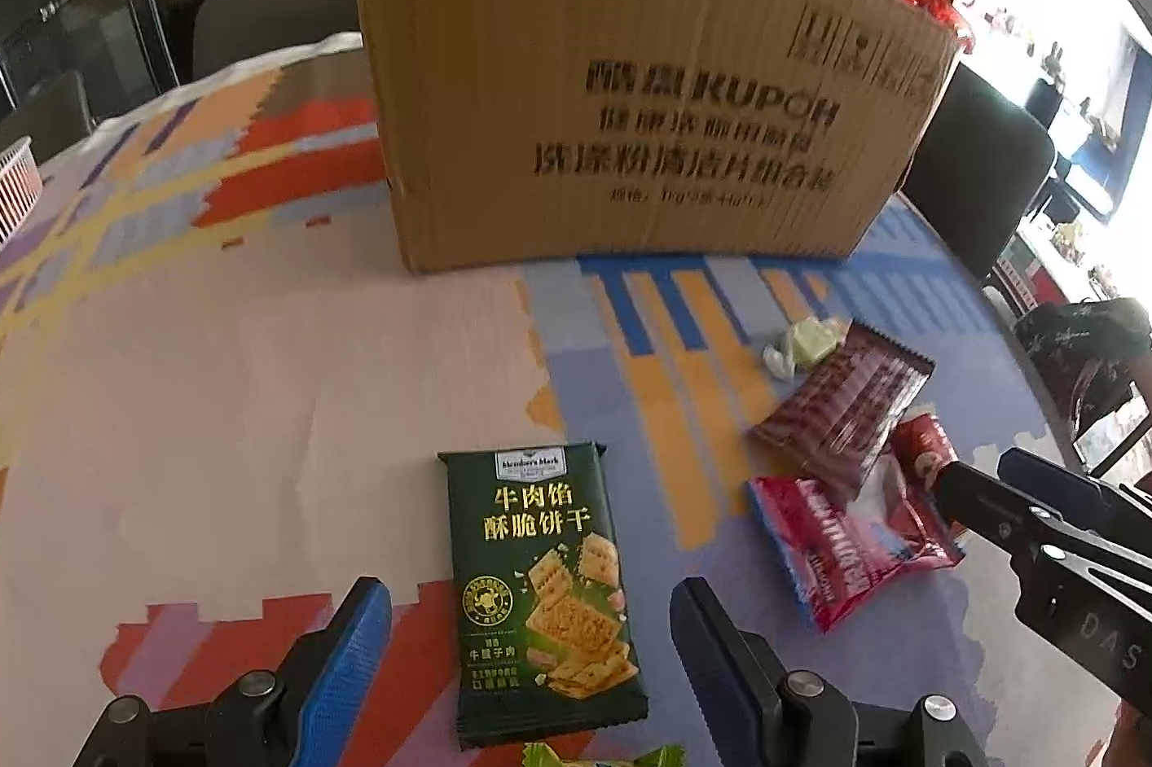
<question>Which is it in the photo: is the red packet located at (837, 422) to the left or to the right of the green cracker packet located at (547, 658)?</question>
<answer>right</answer>
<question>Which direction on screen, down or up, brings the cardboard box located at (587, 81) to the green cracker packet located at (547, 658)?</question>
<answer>down</answer>
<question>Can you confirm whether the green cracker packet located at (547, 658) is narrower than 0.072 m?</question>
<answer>yes</answer>
